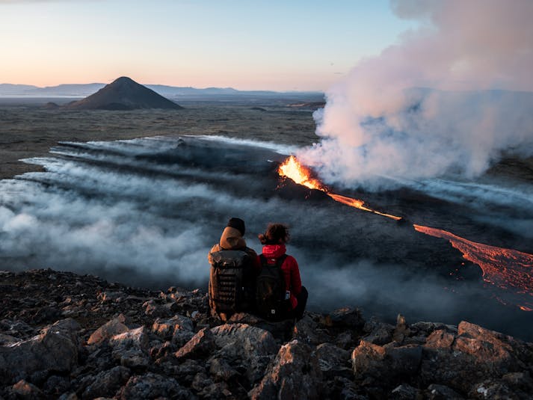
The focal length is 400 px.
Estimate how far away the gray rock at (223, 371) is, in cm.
452.3
